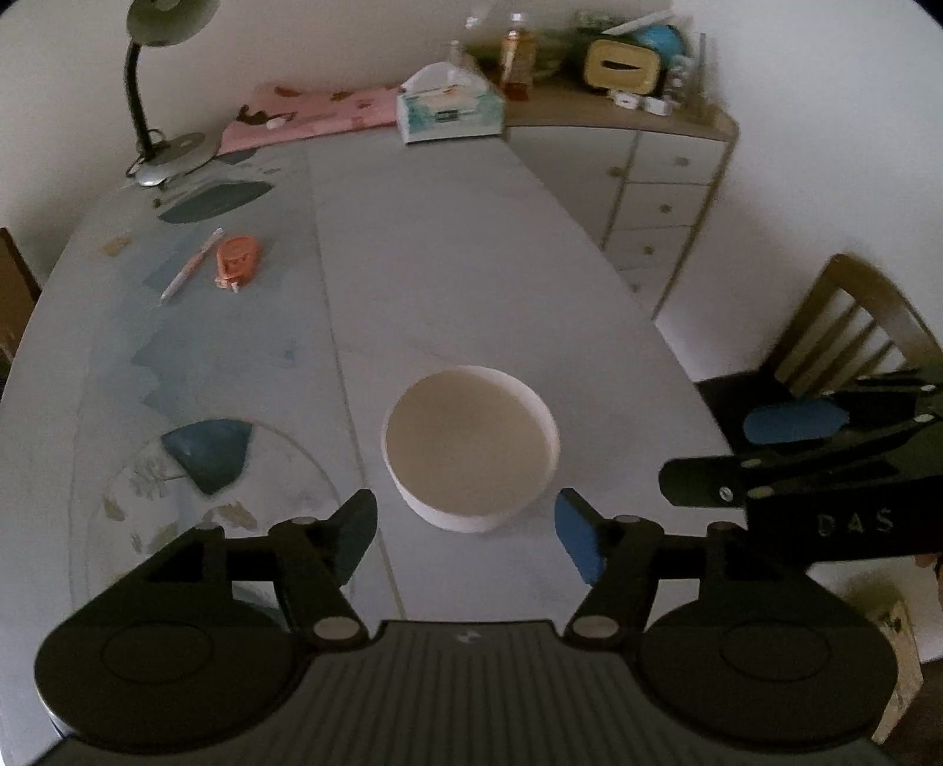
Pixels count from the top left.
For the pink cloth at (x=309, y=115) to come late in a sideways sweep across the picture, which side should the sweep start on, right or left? Right.
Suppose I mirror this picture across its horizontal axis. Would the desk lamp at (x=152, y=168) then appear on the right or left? Left.
